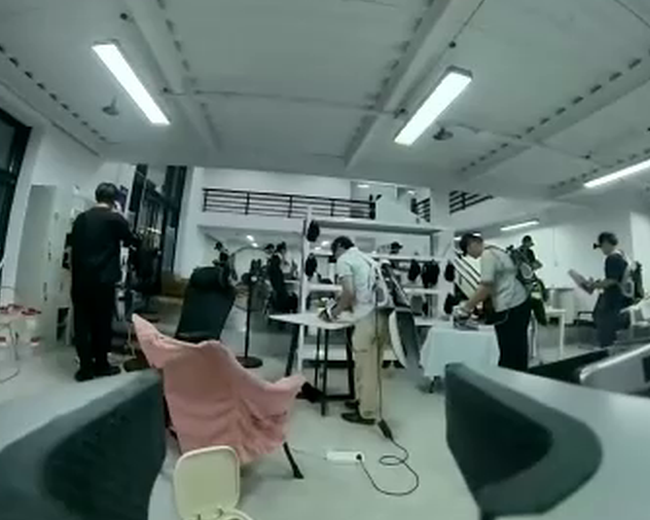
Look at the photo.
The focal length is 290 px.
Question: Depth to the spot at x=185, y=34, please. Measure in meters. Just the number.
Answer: 1.78

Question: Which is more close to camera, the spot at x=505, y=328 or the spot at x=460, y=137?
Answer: spot at x=505, y=328

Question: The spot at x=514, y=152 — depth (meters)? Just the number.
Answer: 3.37

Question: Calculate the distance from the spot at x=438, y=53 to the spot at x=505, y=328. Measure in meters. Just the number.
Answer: 2.57

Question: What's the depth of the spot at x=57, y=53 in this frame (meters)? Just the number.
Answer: 1.70

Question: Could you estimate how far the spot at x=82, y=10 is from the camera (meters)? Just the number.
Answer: 1.32

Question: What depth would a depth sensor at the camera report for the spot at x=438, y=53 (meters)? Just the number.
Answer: 1.98

